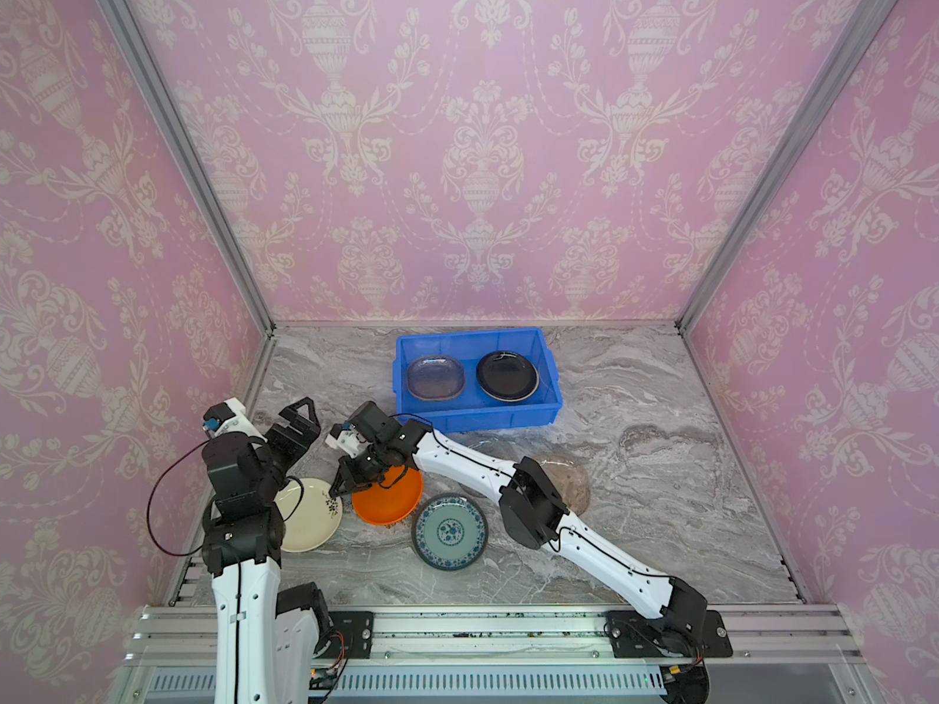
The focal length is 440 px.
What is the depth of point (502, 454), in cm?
96.1
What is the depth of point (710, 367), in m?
1.17
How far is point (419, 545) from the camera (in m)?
0.84
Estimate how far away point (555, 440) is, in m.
1.00
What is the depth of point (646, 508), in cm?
89.8
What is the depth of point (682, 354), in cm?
117.2
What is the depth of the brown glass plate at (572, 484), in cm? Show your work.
Edges: (558, 460), (586, 507)
True span ≈ 11.1 cm
Span in pixels = √((586 - 558)² + (507 - 460)²) = 55 px
Distance = focal length · true span / span in pixels = 440 · 11.1 / 55 = 88.8 cm
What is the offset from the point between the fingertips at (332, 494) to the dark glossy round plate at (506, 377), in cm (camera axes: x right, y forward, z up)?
38.5, 16.8, 24.1
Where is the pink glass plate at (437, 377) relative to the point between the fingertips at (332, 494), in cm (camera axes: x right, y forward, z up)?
21.5, 17.9, 24.0
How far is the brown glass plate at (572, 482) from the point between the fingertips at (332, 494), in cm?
50.9
